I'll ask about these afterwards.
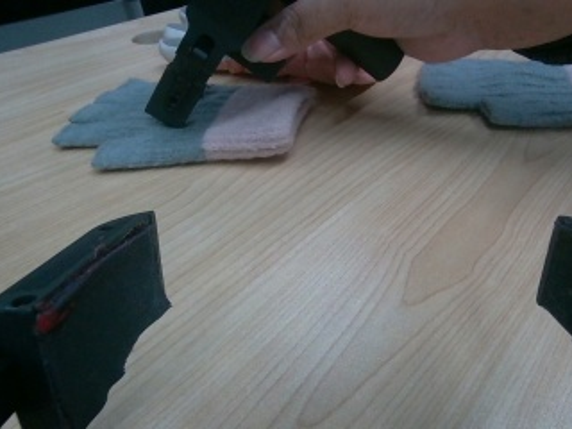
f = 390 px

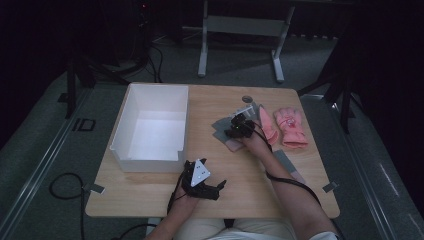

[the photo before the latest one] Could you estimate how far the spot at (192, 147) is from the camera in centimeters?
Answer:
22.9
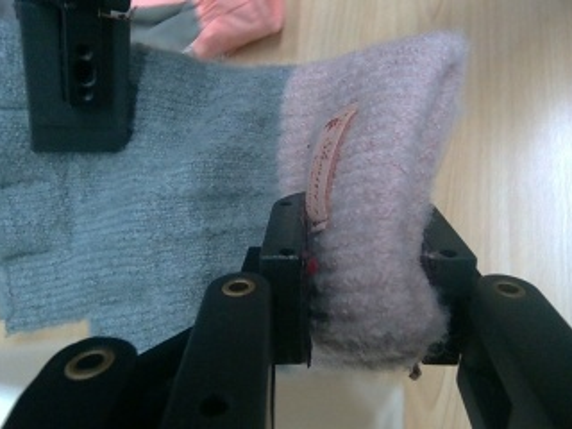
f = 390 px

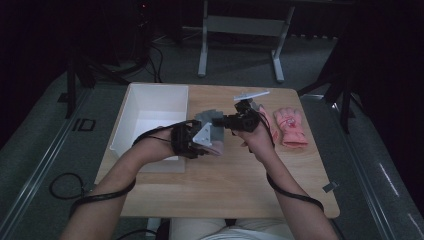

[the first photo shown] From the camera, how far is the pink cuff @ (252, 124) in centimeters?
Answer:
23.6
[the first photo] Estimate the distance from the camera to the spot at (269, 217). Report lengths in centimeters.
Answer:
19.1
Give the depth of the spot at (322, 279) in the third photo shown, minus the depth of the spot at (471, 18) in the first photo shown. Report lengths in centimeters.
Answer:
-9.7
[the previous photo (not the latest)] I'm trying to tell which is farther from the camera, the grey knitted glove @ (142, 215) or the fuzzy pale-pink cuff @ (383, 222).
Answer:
grey knitted glove
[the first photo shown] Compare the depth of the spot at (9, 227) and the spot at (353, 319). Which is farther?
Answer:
spot at (9, 227)
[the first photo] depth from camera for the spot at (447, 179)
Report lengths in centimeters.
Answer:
20.2
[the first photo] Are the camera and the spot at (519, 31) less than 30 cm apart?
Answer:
yes
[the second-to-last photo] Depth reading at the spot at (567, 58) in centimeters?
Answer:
24.5
